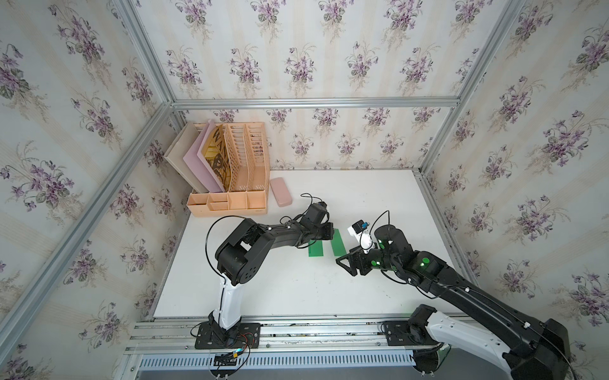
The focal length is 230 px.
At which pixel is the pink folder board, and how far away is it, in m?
(194, 155), 0.869 m
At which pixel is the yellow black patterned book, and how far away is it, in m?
(215, 151), 1.000 m
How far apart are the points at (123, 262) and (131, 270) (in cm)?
4.9
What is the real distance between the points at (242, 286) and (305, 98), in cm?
77.1
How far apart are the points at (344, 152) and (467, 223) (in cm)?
62.7
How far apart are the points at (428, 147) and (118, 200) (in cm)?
131.3
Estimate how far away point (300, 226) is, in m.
0.75
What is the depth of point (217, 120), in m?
1.05
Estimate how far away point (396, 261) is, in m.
0.58
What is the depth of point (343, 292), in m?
0.84
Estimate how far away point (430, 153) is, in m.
1.18
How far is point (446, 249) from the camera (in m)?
0.95
